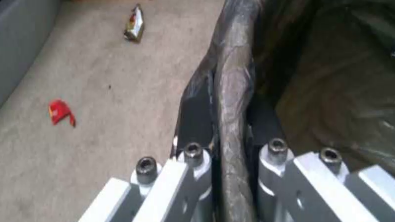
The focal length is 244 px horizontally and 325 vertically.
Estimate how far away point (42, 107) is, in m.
0.77
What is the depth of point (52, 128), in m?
0.72
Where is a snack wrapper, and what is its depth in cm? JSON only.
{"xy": [134, 24], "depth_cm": 103.6}
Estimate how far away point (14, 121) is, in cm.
72.7
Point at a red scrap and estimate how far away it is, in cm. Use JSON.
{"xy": [61, 112], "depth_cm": 74.6}
